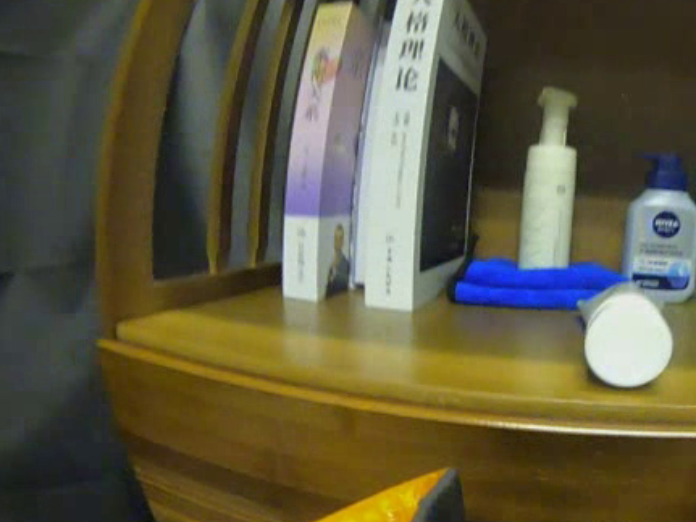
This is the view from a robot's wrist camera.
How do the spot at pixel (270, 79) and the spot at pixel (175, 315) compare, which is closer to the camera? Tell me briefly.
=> The nearer one is the spot at pixel (175, 315).
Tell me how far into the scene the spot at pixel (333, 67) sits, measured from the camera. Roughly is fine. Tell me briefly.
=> Approximately 36cm.
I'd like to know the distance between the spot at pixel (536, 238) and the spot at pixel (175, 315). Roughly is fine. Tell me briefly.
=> Looks like 28cm.
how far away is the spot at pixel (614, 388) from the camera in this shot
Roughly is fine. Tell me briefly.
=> 19cm from the camera.
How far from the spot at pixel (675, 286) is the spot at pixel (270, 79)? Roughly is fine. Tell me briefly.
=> It's about 38cm.
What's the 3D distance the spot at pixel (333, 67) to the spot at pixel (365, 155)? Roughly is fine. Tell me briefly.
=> Roughly 9cm.
